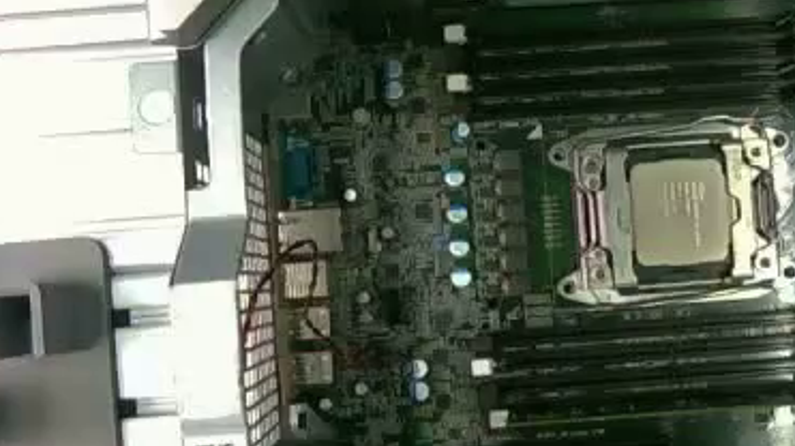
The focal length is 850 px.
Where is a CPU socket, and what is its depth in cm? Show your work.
Pixel: (678, 206)
Edge pixels: (576, 218), (777, 205)
Apparent span = sqrt((777 - 576)**2 + (218 - 205)**2) = 201 px
Real span ~ 8.5 cm
Depth = focal length * real span / apparent span = 850 * 8.5 / 201 = 35.9 cm
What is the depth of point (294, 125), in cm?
34.9
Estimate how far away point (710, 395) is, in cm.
35.7
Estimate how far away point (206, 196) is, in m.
0.22
